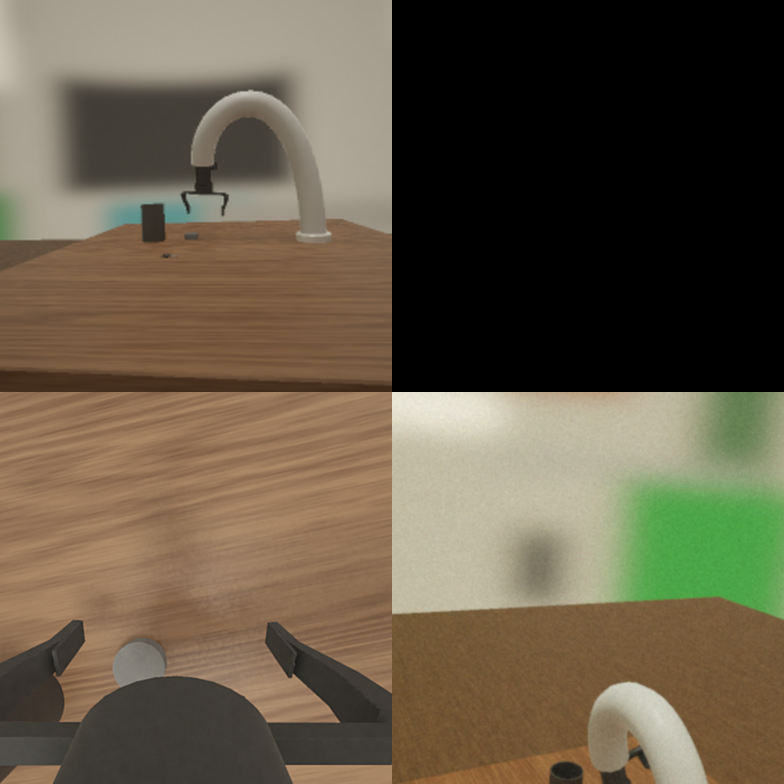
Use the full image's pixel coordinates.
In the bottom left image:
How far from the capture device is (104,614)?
0.669ft

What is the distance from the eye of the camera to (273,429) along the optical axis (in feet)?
0.673

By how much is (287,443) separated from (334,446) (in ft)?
0.126

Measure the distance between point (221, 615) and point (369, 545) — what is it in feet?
0.448

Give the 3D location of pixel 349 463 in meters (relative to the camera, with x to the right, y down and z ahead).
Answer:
(0.127, -0.104, 0.206)

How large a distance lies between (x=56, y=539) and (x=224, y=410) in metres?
0.185

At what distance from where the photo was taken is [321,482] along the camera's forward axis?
20.6cm

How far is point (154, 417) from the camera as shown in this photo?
0.203 m

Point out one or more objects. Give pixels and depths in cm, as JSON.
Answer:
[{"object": "cap", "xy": [139, 661], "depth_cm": 18.8}]

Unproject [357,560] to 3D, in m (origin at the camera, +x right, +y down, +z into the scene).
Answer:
(0.134, -0.023, 0.207)

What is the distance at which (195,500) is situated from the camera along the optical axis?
0.204 m

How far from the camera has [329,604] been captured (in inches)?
8.13

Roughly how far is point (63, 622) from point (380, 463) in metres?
0.304

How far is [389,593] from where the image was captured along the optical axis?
20.7cm

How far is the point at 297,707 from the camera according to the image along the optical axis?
0.207 m
